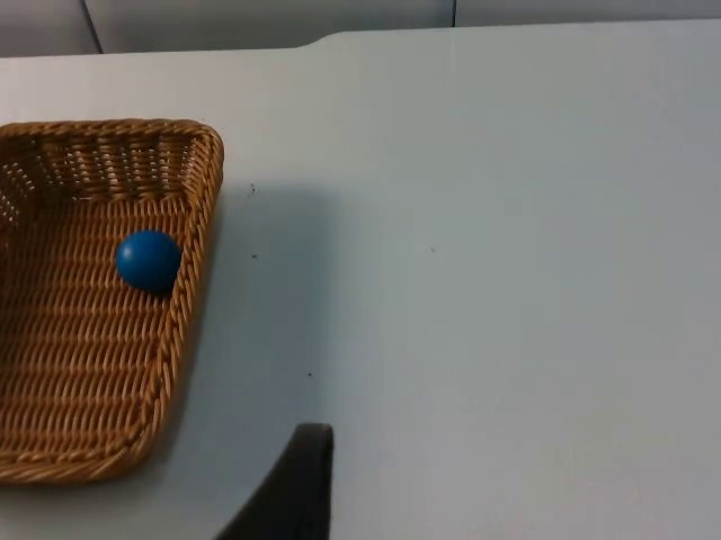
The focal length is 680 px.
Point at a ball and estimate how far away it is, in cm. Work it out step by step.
Pixel: (148, 260)
Opposite edges: (137, 289), (158, 232)
Size in the image = sqrt((158 - 137)^2 + (289 - 232)^2) = 61 px
Real size: about 4.3 cm
Distance = focal length * real size / size in the image = 680 * 4.3 / 61 = 47.9 cm
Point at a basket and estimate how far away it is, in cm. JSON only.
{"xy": [186, 303], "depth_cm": 43.5}
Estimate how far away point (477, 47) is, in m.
0.73
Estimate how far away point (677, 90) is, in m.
0.67
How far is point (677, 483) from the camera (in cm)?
40.7
